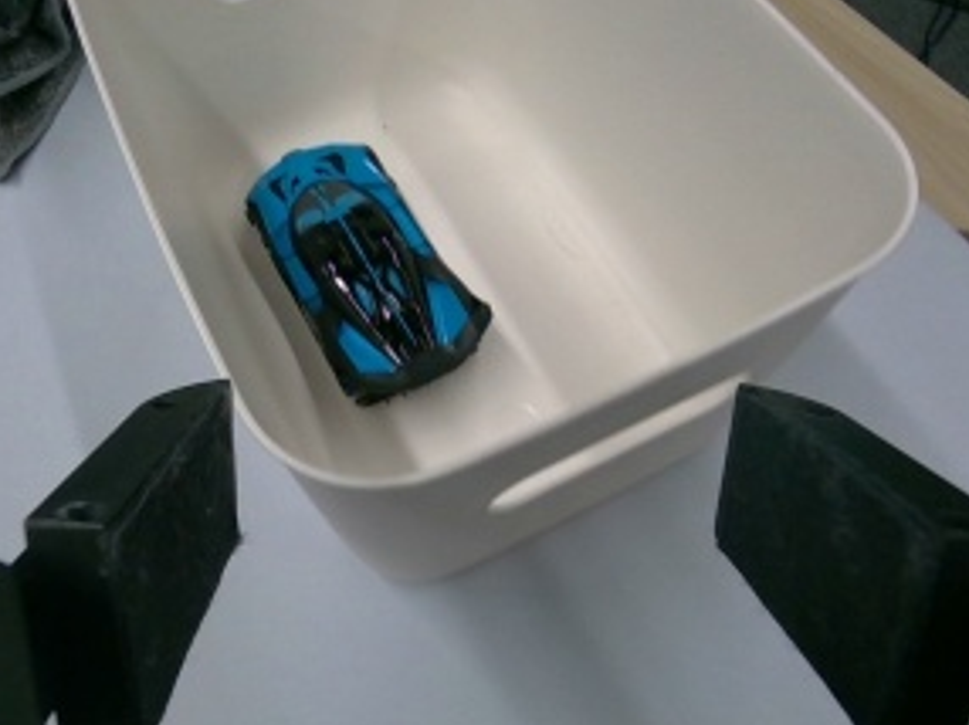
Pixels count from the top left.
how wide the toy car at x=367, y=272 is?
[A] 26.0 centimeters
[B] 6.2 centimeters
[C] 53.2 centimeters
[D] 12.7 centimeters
B
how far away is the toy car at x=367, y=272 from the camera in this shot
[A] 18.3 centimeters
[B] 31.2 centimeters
B
